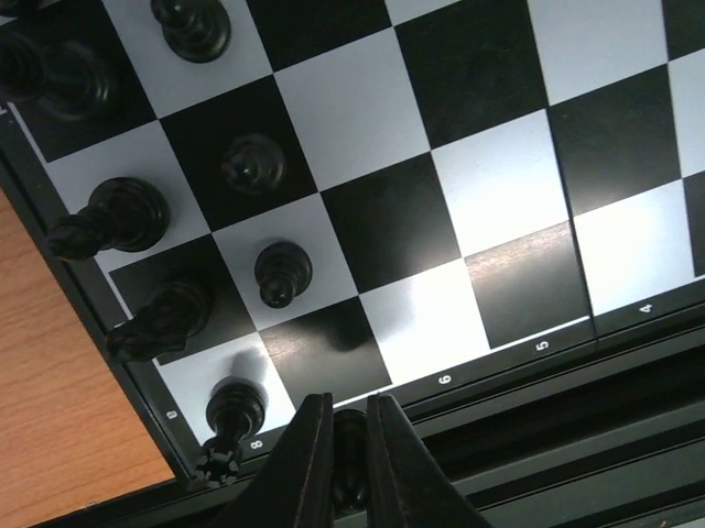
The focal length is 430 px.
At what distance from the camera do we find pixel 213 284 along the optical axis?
121mm

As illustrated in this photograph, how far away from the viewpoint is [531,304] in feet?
0.417

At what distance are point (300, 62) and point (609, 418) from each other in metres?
0.169

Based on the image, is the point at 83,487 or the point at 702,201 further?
the point at 83,487

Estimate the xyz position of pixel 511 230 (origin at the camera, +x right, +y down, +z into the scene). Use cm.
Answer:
(4.6, -1.0, 12.0)

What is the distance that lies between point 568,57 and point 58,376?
183 mm

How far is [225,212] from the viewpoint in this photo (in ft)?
0.379

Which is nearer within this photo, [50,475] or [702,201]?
[702,201]

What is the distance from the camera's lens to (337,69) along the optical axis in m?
0.107

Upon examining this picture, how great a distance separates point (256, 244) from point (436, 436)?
0.114 metres

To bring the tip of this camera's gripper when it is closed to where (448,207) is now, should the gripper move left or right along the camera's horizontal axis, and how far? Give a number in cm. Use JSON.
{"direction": "right", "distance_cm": 2.7}

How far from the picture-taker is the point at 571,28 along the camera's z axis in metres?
0.106

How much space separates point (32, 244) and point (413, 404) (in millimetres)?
129

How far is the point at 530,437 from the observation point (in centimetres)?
17.0

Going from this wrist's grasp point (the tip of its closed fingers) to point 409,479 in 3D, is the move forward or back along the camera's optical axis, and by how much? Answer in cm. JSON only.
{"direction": "back", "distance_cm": 3.7}

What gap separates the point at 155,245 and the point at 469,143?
0.291 feet

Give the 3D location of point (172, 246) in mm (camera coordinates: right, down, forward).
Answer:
(-48, -5, 118)

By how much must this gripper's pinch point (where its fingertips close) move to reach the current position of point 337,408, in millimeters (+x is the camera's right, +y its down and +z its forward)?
(-4, 10, 39)

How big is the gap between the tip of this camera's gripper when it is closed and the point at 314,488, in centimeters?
3.8

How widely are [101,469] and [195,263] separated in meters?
0.096

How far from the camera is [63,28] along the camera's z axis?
10.1 cm

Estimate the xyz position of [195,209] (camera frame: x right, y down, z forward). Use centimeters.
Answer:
(-4.1, -1.5, 11.5)

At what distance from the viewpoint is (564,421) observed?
0.171m

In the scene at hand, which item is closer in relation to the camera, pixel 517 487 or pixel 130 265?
pixel 130 265

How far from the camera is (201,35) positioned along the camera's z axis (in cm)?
9.3
